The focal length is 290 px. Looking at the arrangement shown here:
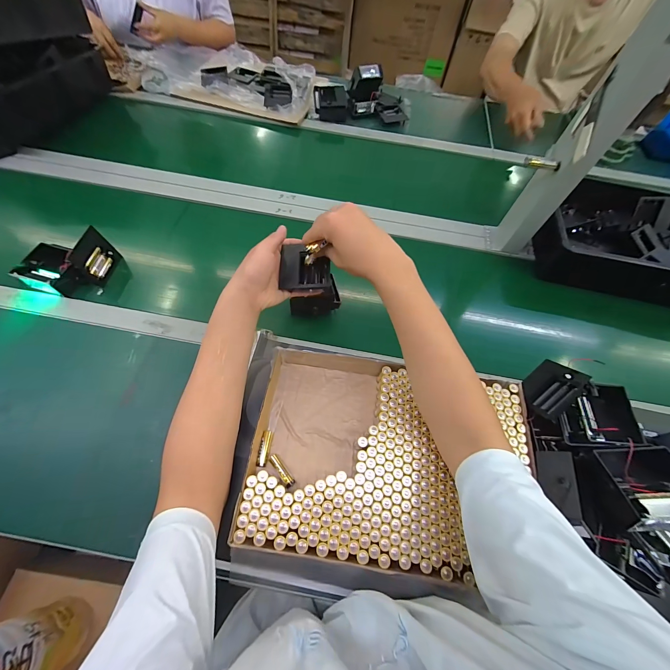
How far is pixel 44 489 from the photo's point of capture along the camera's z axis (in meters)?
0.418

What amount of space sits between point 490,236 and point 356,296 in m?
0.368

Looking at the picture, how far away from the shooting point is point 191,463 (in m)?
0.334

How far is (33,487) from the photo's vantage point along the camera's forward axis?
41.5 centimetres

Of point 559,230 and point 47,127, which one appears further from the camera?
point 47,127

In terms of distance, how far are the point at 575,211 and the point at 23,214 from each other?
1.643 m

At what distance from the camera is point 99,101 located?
861 mm

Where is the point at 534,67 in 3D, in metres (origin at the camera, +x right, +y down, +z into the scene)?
(0.738, -0.989, 1.068)

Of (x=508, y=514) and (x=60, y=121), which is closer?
(x=508, y=514)

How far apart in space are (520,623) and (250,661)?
8.38 inches

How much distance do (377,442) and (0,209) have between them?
4.382 ft

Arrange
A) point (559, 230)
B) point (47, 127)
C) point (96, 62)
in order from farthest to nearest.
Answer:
1. point (96, 62)
2. point (47, 127)
3. point (559, 230)

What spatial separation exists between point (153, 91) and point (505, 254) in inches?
44.04

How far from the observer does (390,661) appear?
0.248m

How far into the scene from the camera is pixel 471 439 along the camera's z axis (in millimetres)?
319

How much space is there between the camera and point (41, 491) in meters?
0.416

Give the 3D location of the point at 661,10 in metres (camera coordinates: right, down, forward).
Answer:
(0.410, -0.407, 0.362)

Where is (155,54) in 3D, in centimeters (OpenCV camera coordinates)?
(-59.9, -94.0, 96.6)

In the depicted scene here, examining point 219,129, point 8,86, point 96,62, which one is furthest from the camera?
point 219,129

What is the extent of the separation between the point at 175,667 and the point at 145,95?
1288 mm

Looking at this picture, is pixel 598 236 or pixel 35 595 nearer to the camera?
pixel 35 595

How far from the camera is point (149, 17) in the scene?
0.939 meters

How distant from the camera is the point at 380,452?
38.9 centimetres
